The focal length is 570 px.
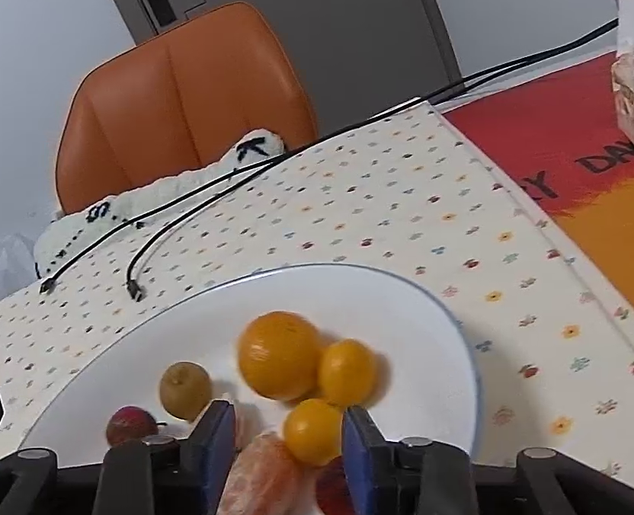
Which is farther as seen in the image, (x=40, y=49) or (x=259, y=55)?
(x=40, y=49)

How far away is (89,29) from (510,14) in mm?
1168

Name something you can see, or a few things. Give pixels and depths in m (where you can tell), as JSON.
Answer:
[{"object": "kumquat", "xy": [312, 431], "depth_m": 0.197}, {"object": "brownish round fruit", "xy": [185, 389], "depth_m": 0.250}, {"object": "white plate", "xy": [414, 302], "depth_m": 0.219}, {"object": "red fruit", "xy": [130, 424]}]

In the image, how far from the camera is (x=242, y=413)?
0.815ft

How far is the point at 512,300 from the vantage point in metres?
0.250

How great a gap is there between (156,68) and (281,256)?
636mm

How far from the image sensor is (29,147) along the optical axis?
63.60 inches

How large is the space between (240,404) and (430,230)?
6.07 inches

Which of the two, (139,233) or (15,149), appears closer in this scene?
(139,233)

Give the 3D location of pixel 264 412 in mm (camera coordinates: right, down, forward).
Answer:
(-23, 68, 243)

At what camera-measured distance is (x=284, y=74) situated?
0.744 m

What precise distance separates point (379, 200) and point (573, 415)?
0.773 feet

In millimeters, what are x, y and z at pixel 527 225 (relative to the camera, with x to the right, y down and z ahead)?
(112, -18, 289)

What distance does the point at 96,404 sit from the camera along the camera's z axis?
10.20 inches

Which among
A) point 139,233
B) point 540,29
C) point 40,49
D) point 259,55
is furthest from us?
point 40,49

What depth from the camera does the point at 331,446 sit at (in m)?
0.194

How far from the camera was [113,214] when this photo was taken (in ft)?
2.706

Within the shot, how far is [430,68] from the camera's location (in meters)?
1.716
